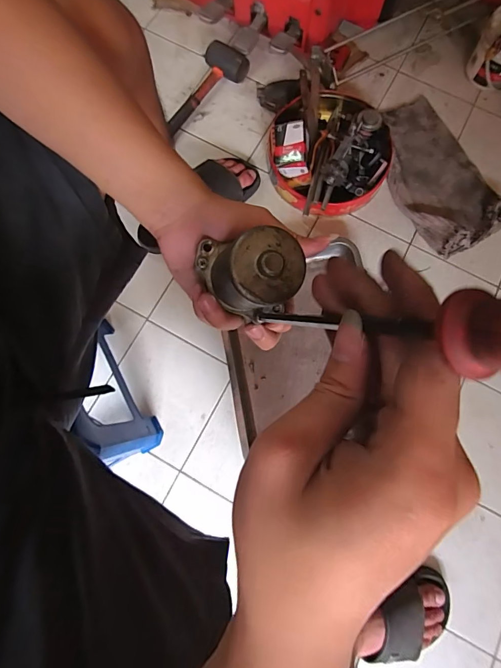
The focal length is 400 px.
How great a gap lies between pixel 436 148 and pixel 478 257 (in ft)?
0.891

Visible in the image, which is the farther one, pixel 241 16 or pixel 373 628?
pixel 241 16

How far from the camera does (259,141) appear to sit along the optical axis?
82.3cm

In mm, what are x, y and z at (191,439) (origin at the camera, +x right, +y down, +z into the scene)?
(-101, 177, 770)

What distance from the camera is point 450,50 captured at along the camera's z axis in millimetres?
883

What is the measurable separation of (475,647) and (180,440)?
591 millimetres

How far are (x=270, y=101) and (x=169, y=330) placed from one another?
21.67 inches

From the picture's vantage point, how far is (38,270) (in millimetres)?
397

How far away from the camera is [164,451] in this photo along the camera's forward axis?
2.536ft

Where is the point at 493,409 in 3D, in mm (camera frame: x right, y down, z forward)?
(453, 131, 738)

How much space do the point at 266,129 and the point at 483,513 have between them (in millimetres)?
864

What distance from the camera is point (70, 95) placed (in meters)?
0.271

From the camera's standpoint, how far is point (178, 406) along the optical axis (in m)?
0.778

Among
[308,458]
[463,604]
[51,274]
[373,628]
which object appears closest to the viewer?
[308,458]

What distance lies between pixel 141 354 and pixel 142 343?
0.072 ft

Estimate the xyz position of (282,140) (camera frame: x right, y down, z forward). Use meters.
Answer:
(0.065, -0.389, 0.726)

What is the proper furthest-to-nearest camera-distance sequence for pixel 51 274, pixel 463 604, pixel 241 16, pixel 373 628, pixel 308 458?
pixel 241 16 → pixel 463 604 → pixel 373 628 → pixel 51 274 → pixel 308 458

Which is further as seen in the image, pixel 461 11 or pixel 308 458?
pixel 461 11

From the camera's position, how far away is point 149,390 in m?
0.786

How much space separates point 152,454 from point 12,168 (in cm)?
56.0

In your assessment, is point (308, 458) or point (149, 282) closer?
point (308, 458)

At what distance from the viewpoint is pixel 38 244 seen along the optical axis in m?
0.383

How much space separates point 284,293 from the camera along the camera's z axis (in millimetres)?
237
